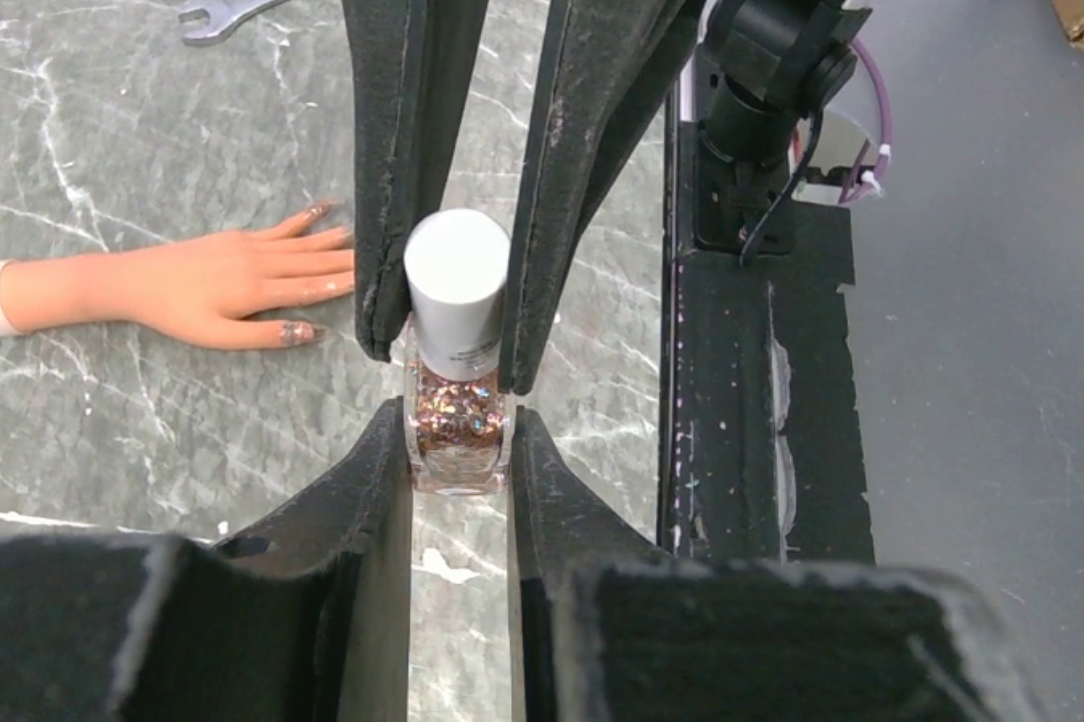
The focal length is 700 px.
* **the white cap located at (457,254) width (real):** 1.2 centimeters
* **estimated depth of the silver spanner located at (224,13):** 58.6 centimeters
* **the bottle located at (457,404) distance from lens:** 11.3 centimeters
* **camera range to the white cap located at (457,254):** 9.7 centimeters
